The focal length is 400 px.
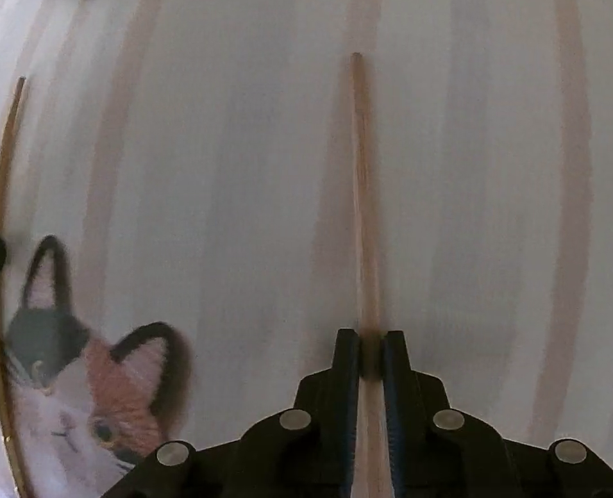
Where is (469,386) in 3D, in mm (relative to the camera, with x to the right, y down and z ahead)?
(57, 50, 126)

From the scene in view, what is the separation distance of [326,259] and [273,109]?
0.190ft

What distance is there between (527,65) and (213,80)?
0.125 meters

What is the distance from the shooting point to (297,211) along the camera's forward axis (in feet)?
0.447

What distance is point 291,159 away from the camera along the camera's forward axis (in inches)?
5.39

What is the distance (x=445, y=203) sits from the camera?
130 mm

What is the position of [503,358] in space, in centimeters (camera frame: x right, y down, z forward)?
(6.9, 4.0, 12.5)

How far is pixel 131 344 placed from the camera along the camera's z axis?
5.72 inches

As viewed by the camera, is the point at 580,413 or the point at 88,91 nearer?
the point at 580,413

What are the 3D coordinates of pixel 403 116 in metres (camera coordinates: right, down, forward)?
(0.034, -0.048, 0.133)

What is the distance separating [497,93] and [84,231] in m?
0.176

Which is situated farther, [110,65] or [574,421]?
[110,65]

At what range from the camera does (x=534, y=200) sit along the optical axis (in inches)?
4.91

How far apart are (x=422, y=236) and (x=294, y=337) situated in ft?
0.184

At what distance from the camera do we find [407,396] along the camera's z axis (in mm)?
85

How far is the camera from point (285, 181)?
0.450 feet

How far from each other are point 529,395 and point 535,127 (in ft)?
0.335

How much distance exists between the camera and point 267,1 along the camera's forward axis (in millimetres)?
140

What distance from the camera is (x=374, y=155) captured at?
0.133 m

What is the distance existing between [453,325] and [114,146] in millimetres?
150
